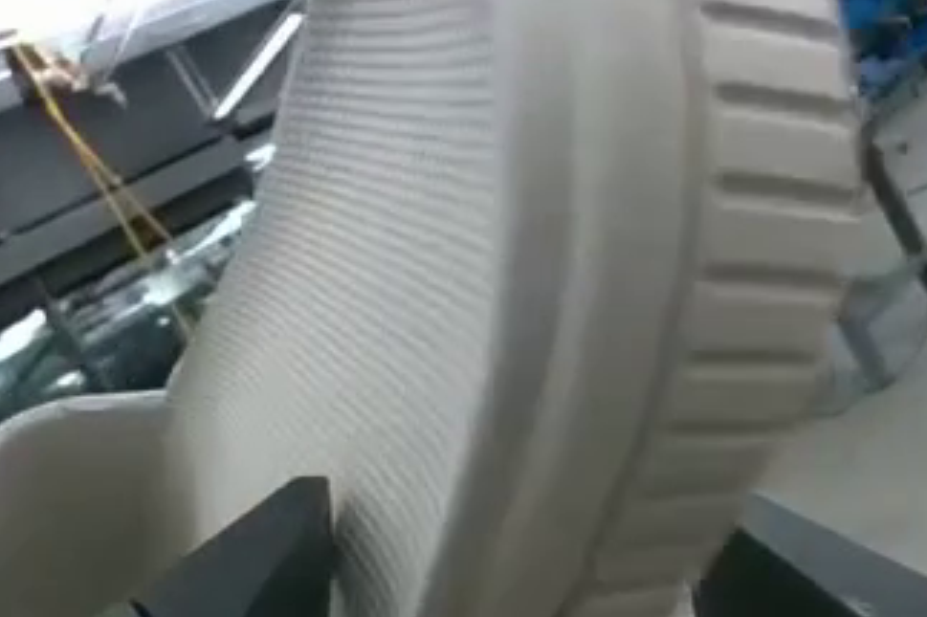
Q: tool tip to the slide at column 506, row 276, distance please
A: about 1.8 inches
